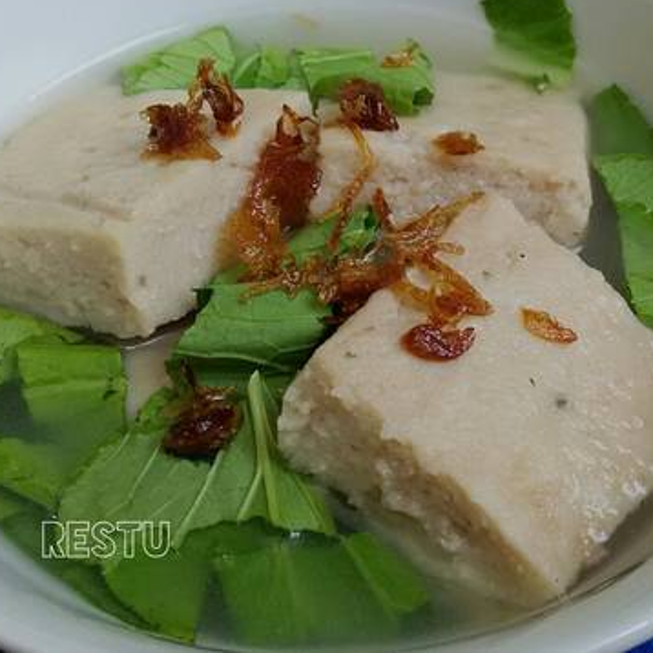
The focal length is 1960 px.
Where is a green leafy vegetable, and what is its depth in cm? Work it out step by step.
Location: (194, 480)
Edges: (62, 495), (300, 476)
Apparent span = sqrt((300 - 62)**2 + (495 - 476)**2) = 239 px
Real span ~ 3.4 cm
Depth = focal length * real span / apparent span = 1960 * 3.4 / 239 = 27.9 cm
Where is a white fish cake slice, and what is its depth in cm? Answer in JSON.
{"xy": [498, 418], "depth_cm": 27.5}
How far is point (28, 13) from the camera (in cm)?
33.3
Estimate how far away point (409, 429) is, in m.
0.271
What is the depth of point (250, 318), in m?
0.293
